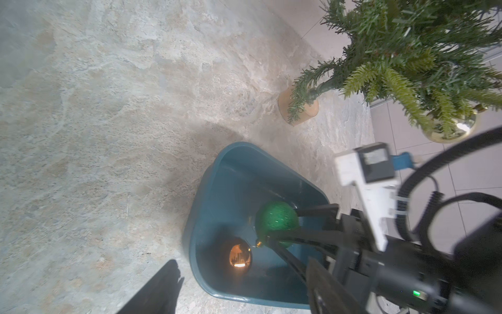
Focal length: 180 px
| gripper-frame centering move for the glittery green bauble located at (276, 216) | 41 millimetres to the right, then 71 millimetres down |
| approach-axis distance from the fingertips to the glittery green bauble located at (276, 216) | 111 millimetres |
